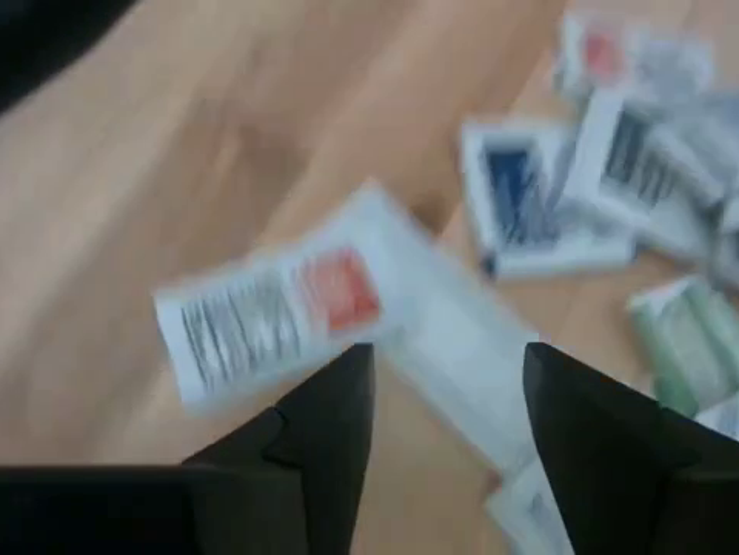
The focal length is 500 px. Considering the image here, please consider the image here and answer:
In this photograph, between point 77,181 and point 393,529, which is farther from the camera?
point 77,181

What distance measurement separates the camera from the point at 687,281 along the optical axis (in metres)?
0.146

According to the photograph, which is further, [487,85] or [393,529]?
[487,85]

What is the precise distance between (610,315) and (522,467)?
0.170ft

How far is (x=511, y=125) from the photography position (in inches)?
6.31

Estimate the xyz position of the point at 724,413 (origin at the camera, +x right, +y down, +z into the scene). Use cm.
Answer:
(10.0, 3.8, 13.2)

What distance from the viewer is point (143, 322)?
0.128 m

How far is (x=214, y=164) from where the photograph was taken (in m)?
0.145

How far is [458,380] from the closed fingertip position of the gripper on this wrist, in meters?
0.024

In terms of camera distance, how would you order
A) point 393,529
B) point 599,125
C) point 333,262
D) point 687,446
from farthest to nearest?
point 599,125
point 333,262
point 393,529
point 687,446

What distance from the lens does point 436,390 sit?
0.424 ft

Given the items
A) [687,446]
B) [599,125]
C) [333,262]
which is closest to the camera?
[687,446]

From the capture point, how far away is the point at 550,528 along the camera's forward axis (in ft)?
0.395

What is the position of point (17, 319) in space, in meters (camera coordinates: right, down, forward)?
(-0.084, 0.010, 0.126)

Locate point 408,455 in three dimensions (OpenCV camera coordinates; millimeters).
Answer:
(10, 44, 124)

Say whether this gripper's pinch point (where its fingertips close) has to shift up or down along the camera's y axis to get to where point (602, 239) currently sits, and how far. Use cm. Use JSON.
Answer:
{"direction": "up", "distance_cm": 3.2}

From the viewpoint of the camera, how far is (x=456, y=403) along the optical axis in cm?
12.9

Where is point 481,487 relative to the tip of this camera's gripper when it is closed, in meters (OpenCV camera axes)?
(0.010, 0.033, 0.014)

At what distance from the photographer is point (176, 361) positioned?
126 millimetres

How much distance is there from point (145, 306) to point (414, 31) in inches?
4.82

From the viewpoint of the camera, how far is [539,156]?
0.514 feet

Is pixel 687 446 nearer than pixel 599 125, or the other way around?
pixel 687 446

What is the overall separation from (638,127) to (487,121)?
0.167 feet

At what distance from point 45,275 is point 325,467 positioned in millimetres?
101

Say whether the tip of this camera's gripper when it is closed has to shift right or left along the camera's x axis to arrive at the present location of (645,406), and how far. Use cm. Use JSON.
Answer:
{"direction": "right", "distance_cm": 2.3}

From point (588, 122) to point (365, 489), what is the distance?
132 millimetres

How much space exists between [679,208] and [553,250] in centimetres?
4.5
